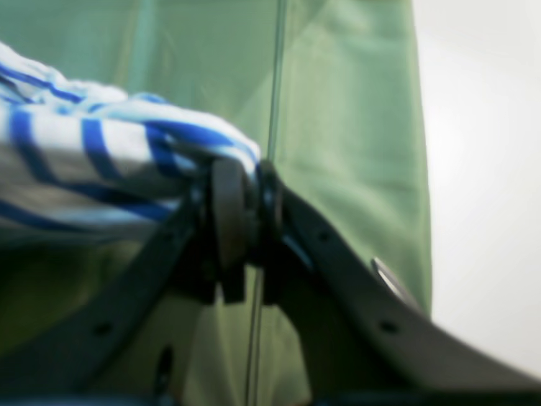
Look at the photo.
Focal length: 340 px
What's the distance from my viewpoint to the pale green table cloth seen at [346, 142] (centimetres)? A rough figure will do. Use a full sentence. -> The camera sees the pale green table cloth seen at [346, 142] at a depth of 34 centimetres.
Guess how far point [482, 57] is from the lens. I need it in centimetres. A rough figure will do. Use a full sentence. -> Point [482, 57] lies at roughly 46 centimetres from the camera.
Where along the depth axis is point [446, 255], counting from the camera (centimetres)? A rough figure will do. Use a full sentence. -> The camera is separated from point [446, 255] by 35 centimetres.
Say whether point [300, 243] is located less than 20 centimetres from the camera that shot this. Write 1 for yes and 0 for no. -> 1
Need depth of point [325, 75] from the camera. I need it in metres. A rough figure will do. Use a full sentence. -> The range from the camera to point [325, 75] is 0.36 metres.
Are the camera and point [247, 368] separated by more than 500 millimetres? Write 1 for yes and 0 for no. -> 0
